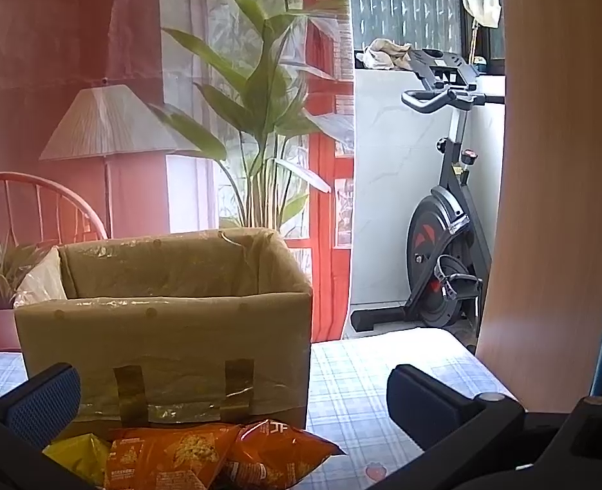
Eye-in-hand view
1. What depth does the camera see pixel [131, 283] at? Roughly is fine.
61 cm
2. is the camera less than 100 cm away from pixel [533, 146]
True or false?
true
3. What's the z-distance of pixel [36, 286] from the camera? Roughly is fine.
46 cm
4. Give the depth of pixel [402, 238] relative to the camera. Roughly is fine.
198 cm
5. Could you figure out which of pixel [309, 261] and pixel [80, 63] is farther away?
pixel [309, 261]
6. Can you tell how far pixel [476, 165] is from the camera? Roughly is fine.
158 cm
